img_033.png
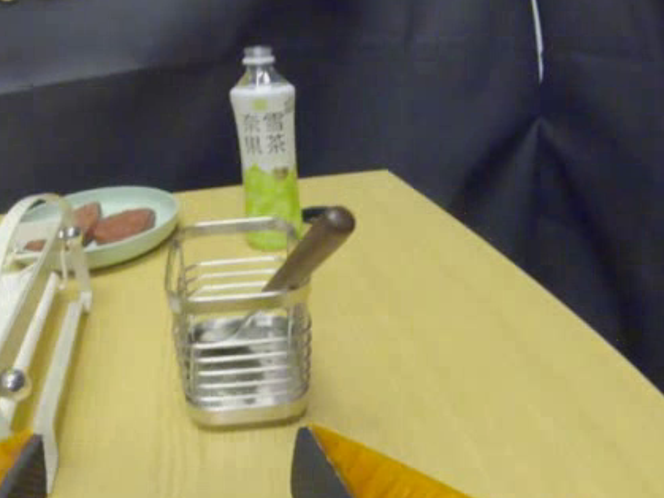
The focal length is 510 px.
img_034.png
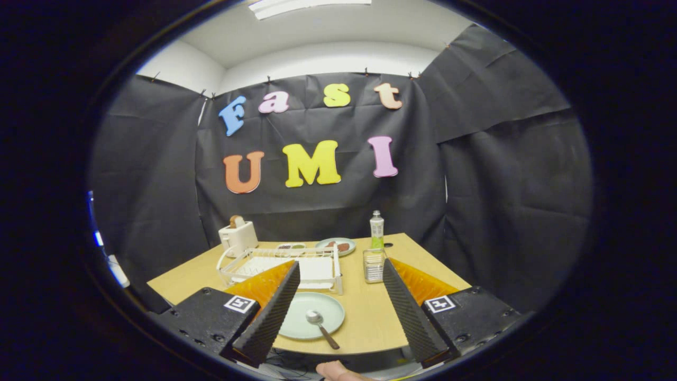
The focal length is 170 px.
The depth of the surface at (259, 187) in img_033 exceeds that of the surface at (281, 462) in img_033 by 20.6cm.
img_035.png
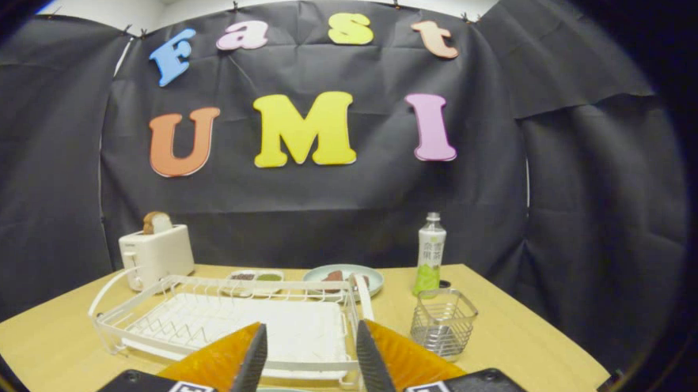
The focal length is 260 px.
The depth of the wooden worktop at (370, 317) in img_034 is 29.3cm.
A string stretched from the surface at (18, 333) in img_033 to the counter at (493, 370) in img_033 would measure 27.8cm.
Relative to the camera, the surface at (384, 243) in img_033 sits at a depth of 48.1cm.
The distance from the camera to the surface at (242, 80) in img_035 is 81.0cm.
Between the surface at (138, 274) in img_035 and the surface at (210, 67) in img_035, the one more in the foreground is the surface at (138, 274) in img_035.
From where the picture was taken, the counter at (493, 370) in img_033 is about 30.4cm away.
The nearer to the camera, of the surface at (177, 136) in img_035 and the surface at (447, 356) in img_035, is the surface at (447, 356) in img_035.
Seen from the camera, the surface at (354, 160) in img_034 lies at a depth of 102.7cm.
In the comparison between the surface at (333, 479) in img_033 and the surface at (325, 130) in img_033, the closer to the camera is the surface at (333, 479) in img_033.
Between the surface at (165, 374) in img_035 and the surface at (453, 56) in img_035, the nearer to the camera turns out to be the surface at (165, 374) in img_035.
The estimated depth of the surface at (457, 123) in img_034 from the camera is 76.9cm.
